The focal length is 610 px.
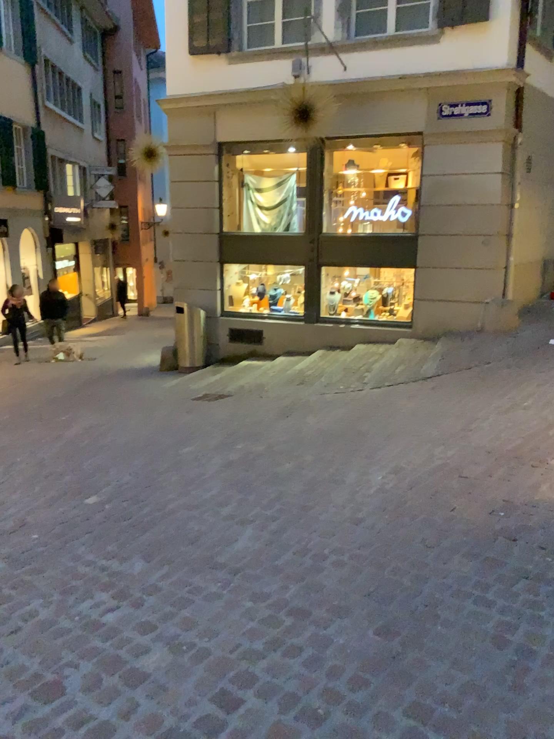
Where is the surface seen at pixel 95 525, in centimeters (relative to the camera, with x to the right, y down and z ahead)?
(-99, 90, 336)

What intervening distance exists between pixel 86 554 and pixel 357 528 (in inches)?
53.6

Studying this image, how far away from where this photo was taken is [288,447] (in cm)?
466

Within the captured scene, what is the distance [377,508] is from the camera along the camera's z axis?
3.39 metres

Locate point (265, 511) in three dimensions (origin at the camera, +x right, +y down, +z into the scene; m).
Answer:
(-0.06, 0.84, 3.44)

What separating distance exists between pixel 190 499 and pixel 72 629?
137 cm

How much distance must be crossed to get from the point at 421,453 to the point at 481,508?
986 millimetres

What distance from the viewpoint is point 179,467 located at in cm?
432

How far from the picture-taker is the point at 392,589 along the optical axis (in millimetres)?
2568

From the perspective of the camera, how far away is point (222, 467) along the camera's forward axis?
13.9 feet

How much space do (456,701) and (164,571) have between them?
139cm

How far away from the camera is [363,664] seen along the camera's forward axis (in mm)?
2094

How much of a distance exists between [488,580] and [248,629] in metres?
1.06

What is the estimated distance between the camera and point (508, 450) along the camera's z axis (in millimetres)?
4250

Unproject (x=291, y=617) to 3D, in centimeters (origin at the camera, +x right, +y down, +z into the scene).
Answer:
(6, 100, 238)

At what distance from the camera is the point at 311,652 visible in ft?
7.09

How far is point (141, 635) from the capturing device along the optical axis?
2295 millimetres
